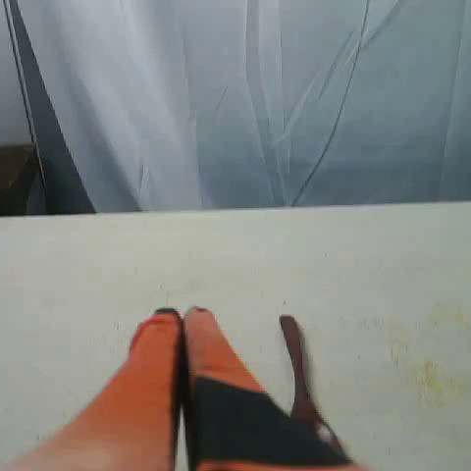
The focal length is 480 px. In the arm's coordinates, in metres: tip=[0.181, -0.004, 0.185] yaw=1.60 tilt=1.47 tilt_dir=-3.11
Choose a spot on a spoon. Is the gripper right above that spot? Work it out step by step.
Spoon: at (295, 368)
Where the gripper would land: below the image
Error right in the image ~ 0.085 m
Error up in the image ~ 0.210 m
Image right, in the arm's axes = (cos(yaw), sin(yaw)) = (cos(1.60), sin(1.60)) = (-0.029, 1.000)
Image up, in the arm's axes = (-sin(yaw), cos(yaw)) = (-1.000, -0.029)
Move = error right * image right + error up * image up = 0.085 * (-0.029, 1.000) + 0.210 * (-1.000, -0.029) = (-0.212, 0.079) m
Goal = tip + move = (0.181, -0.004) + (-0.212, 0.079) = (-0.031, 0.075) m
Distance to move = sqrt((-0.212)**2 + 0.079**2) = 0.226 m
Lined up (within 0.02 m)? 0.226 >= 0.02, so no
